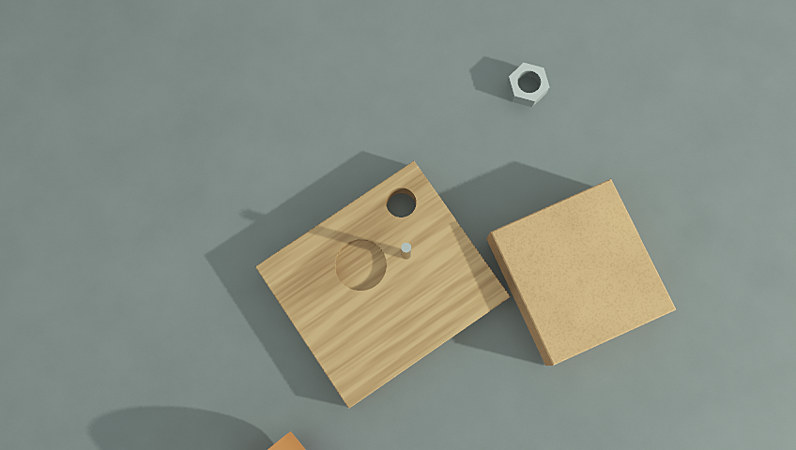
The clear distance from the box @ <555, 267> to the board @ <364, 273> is 4 mm.
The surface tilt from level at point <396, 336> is 0 degrees.
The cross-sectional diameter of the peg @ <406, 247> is 6 mm.
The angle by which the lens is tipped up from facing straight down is 10 degrees.
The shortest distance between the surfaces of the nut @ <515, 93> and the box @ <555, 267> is 74 mm.
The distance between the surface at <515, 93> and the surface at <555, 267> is 129 mm.
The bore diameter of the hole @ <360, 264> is 35 mm.
